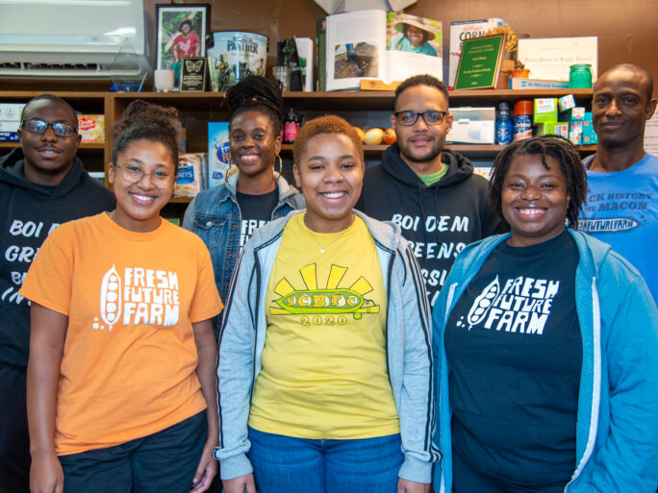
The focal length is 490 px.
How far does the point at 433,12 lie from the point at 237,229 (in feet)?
6.81

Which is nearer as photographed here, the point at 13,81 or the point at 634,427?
the point at 634,427

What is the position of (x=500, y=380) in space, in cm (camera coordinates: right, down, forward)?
(41, 32, 118)

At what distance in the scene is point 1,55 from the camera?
2.96m

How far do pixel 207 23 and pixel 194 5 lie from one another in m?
0.14

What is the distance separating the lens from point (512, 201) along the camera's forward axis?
130 cm

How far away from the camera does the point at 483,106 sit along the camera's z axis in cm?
283

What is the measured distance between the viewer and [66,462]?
123 centimetres

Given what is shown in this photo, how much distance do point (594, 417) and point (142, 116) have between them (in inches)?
59.2

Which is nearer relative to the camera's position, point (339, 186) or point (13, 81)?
point (339, 186)

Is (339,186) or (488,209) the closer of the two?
(339,186)

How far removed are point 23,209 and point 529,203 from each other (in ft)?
5.21

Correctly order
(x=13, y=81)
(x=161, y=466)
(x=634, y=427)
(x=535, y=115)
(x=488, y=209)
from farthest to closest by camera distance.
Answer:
(x=13, y=81) > (x=535, y=115) > (x=488, y=209) > (x=161, y=466) > (x=634, y=427)

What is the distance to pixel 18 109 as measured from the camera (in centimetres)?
281

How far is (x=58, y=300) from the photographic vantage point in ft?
4.06

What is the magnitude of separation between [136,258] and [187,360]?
307 millimetres

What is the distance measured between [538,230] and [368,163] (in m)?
1.91

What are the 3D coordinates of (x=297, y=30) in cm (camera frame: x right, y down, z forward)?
(-20, -138, 315)

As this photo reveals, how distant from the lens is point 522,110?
8.68 ft

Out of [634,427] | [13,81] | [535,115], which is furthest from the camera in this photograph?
[13,81]

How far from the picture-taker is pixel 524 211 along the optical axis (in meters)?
1.27

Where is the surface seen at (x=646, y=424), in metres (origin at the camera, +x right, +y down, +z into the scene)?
(0.69, 0.39, 1.06)

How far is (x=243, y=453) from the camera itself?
1.29 metres
